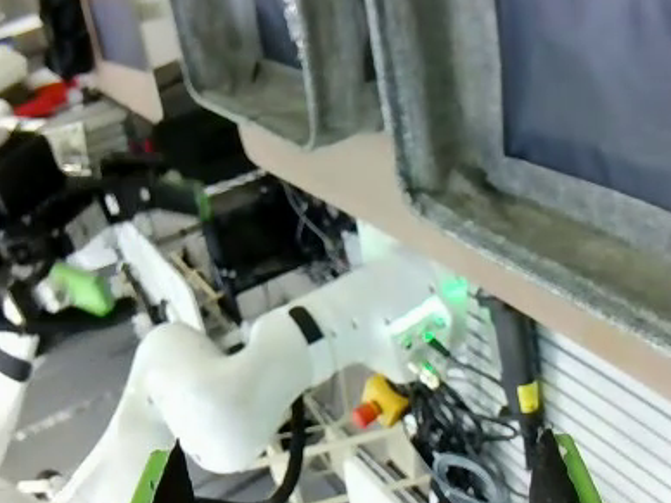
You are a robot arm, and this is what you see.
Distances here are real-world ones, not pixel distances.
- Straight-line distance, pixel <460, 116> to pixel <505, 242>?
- 4.3in
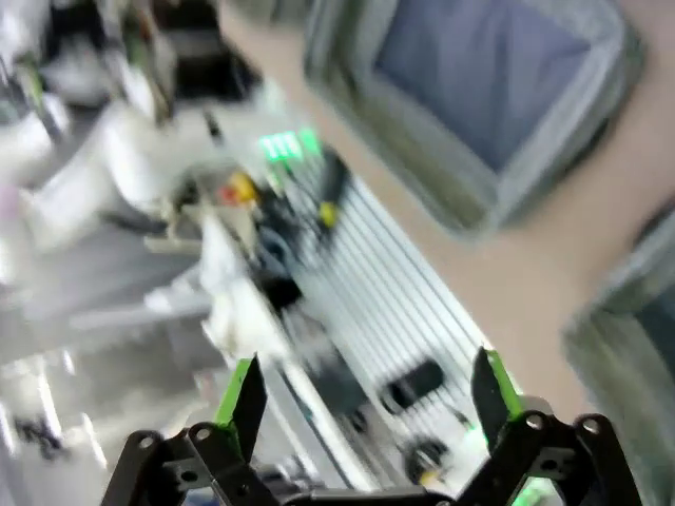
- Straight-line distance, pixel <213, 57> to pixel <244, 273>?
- 77.2in
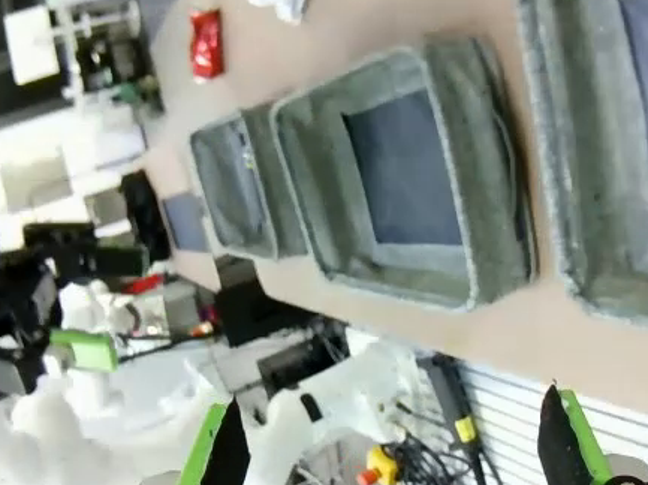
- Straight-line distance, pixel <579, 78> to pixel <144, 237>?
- 92.7in
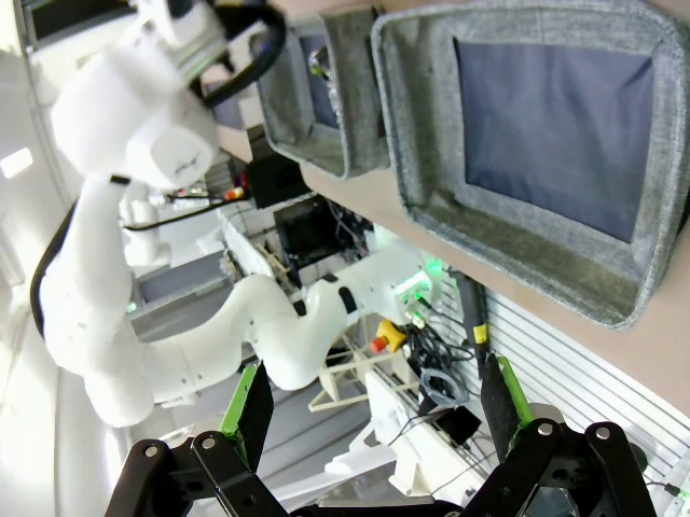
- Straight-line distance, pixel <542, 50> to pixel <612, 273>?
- 7.8in
